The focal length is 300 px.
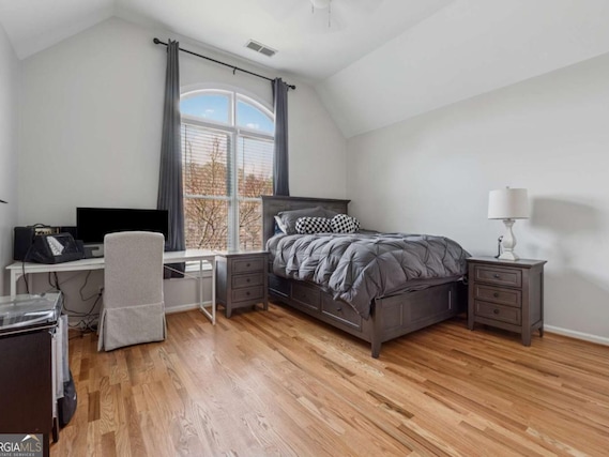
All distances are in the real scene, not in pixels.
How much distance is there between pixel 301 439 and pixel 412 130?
3813mm

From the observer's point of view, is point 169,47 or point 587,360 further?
point 169,47

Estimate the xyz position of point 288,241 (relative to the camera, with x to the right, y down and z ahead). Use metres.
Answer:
(-0.17, 0.14, 3.43)

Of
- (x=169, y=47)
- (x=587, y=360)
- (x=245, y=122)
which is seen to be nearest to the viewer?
(x=587, y=360)

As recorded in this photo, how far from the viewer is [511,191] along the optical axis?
8.70 feet

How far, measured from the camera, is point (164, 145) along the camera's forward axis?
3.38 m

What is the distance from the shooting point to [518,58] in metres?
2.87

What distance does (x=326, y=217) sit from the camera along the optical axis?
429 centimetres

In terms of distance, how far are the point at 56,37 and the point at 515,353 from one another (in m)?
4.81

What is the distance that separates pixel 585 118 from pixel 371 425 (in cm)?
312

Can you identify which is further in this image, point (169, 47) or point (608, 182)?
point (169, 47)

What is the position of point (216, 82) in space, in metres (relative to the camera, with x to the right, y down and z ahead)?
(-1.09, -1.82, 3.83)

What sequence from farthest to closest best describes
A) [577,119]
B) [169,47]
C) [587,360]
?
[169,47]
[577,119]
[587,360]

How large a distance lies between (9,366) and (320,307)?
2.14m

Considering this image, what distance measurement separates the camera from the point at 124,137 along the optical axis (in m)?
3.25

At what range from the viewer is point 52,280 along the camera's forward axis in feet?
9.54

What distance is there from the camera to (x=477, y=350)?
2.41 meters

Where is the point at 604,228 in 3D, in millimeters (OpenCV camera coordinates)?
(2574, -2, 2482)

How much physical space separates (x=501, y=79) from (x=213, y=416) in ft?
12.9

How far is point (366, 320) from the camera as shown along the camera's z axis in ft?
7.80

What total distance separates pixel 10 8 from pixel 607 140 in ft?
15.4

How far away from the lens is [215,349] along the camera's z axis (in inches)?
97.8
